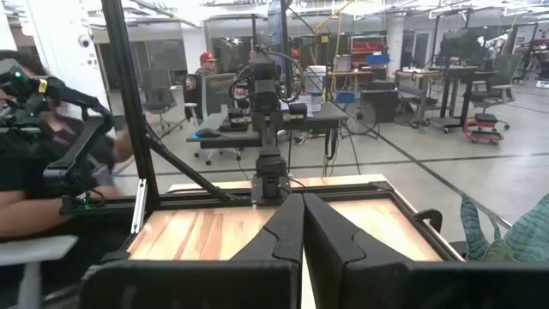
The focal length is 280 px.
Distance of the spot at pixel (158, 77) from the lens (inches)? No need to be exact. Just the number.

165

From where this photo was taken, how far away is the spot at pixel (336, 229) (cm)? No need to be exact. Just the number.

7

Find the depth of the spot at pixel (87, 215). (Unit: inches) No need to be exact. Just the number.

32

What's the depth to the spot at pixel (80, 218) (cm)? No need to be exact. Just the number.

81

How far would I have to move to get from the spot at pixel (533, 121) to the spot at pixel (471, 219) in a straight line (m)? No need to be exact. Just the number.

5.43

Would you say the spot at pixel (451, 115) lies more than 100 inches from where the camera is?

yes

